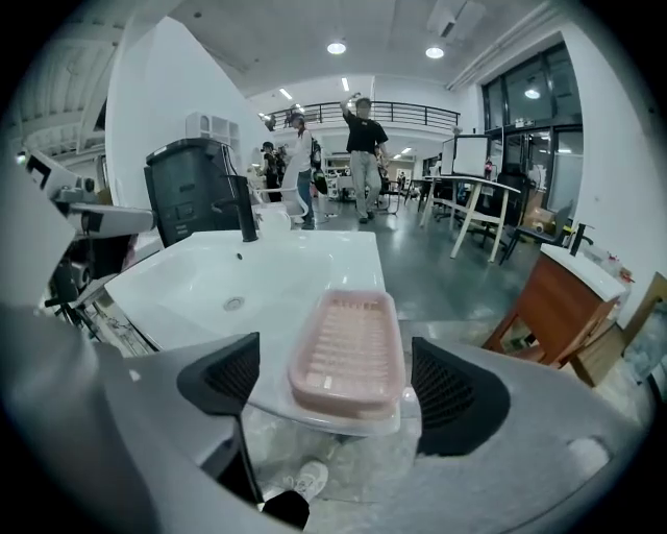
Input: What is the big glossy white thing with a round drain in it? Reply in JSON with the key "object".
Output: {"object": "sink"}
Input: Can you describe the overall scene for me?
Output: This is a wide fisheye view of a bright indoor workspace with white walls, a shiny grey-green floor and a railed upper level at the back. A gripper reaches toward a white sink in the foreground, while several people stand or walk farther away. Tables, equipment and a second basin on a wooden stand fill the sides of the room.
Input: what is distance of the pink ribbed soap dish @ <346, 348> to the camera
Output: 5.0 inches
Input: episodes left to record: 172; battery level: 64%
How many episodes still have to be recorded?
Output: 172 episodes
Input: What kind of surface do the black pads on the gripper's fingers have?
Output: The black pads have a textured surface covered in a fine, grid-like pattern.
